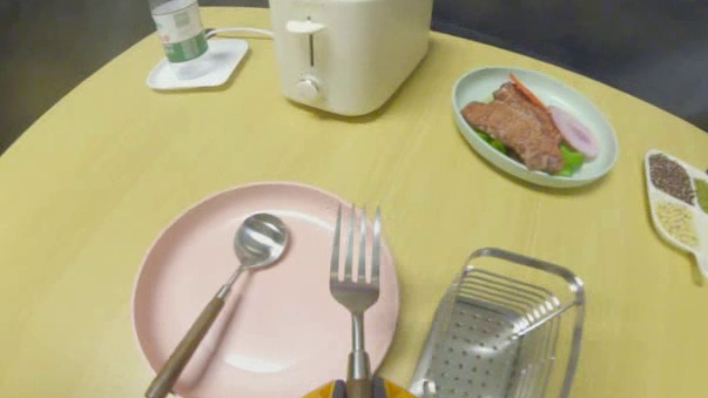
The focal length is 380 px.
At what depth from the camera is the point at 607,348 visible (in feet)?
0.82

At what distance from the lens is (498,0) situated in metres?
0.52

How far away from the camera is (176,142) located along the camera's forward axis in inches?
16.60

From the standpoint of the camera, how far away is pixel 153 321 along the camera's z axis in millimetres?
270

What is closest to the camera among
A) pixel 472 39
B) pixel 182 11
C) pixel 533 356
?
pixel 533 356

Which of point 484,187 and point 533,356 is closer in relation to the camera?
point 533,356

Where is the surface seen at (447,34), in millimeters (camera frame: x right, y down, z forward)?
(163, -339, 614)

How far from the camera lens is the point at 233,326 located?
0.915ft

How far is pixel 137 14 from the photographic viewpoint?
76.4cm

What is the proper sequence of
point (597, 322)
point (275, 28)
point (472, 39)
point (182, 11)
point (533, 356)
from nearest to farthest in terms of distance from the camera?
1. point (533, 356)
2. point (597, 322)
3. point (275, 28)
4. point (182, 11)
5. point (472, 39)

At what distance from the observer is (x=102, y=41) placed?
2.552 ft

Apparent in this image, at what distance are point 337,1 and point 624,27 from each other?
462mm

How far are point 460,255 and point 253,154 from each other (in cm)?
24.4

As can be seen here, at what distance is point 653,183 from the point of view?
13.19 inches

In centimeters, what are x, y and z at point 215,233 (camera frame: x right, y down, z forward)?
(-12.4, 3.3, 32.8)

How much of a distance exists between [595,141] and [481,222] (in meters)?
0.21

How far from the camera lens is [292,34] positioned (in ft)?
1.14

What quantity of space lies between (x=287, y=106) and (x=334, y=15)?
6.50 inches

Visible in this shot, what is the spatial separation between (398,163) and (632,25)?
471mm

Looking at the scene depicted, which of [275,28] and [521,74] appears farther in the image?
[521,74]

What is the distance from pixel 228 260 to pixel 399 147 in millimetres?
214

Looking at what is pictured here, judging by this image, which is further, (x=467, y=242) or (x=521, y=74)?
(x=521, y=74)

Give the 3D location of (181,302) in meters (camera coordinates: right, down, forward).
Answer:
(-0.145, 0.096, 0.288)
